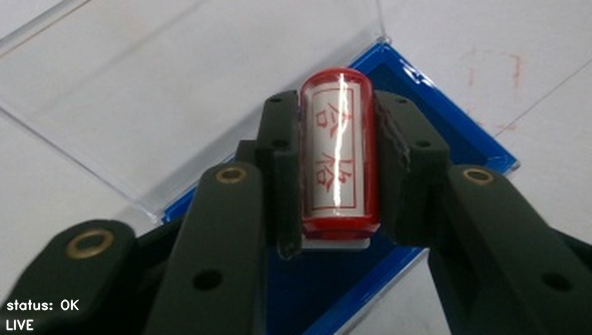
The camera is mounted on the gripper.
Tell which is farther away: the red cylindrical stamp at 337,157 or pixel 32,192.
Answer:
The farther one is pixel 32,192.
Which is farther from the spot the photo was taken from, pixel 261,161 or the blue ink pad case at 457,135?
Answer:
The blue ink pad case at 457,135 is deeper.
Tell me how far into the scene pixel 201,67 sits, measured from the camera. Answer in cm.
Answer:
Maybe 19.5 cm.
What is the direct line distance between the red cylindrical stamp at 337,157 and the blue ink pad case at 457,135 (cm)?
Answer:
approx 8.5 cm
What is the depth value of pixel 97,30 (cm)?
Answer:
It's roughly 20.8 cm from the lens.
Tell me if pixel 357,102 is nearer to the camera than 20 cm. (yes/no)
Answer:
yes
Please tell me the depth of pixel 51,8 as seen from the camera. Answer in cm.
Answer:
Somewhere near 21.6 cm.
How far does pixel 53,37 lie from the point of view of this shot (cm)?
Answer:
20.9 cm from the camera.
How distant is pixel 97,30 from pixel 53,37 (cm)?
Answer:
roughly 2.5 cm
